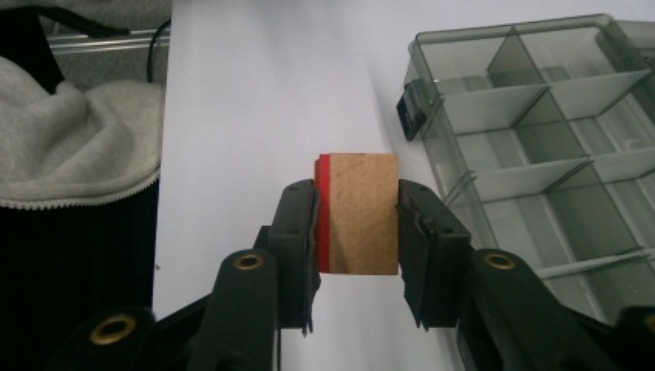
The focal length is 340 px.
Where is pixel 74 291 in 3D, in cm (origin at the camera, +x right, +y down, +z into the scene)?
(-14.4, 6.1, 19.0)

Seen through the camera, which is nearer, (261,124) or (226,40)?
(261,124)

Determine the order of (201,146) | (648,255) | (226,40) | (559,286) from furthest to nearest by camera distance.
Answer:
(226,40) > (201,146) > (559,286) > (648,255)

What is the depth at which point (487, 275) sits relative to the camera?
63mm

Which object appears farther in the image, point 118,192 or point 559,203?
point 118,192

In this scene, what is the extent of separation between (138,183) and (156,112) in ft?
0.286

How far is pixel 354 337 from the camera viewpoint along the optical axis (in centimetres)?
16.8

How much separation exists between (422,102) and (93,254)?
216mm

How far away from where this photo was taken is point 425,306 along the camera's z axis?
7.4cm

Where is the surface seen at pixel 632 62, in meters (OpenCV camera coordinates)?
(0.183, -0.074, 0.201)

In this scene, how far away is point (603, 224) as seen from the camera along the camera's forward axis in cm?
16.3

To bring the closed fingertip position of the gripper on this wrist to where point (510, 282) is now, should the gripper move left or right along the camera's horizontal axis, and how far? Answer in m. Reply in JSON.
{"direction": "right", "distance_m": 0.025}

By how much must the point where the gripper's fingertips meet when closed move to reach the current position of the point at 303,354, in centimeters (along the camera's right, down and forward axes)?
(-2.0, 7.7, 5.2)

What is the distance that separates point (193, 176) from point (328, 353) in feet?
0.413

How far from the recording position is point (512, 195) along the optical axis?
7.71 inches

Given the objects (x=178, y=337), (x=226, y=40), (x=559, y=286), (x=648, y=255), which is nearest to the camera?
(x=178, y=337)

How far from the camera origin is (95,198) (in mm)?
209

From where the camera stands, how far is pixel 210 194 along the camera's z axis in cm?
19.9

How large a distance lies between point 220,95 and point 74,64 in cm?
121.6

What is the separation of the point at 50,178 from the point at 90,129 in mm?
102

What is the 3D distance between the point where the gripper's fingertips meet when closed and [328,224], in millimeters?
31

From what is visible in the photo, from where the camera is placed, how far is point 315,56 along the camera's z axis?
0.247 metres

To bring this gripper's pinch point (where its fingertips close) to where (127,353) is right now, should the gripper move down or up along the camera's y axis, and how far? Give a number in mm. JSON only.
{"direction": "down", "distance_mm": 19}

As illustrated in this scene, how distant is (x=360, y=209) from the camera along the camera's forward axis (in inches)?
3.23

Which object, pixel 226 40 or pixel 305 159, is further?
pixel 226 40

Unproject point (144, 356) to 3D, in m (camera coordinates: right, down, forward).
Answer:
(-0.029, 0.027, 0.052)

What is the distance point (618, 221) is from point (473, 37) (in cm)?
12.8
